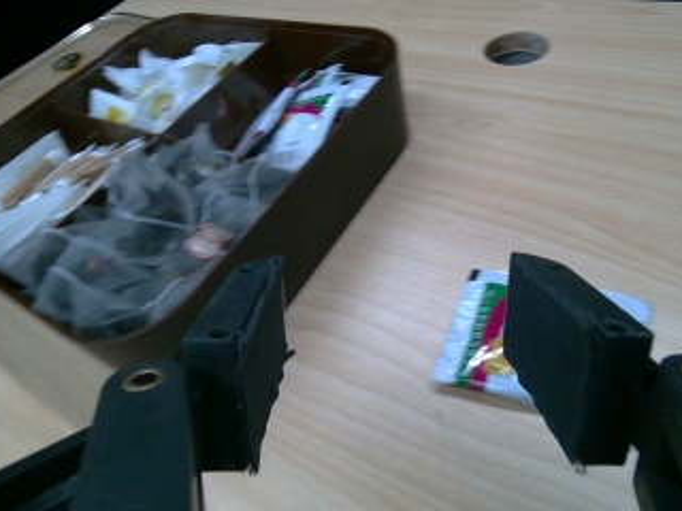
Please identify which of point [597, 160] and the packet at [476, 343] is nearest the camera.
The packet at [476, 343].
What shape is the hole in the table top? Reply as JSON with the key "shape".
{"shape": "round"}
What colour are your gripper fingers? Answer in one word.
Black
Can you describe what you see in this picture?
Two black gripper fingers are held over a light wooden table, with a colourful sachet lying on it beside a dark brown divided box of mesh bags, packets and other small items.
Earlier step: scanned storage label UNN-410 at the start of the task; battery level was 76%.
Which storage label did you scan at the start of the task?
I scanned storage label UNN-410.
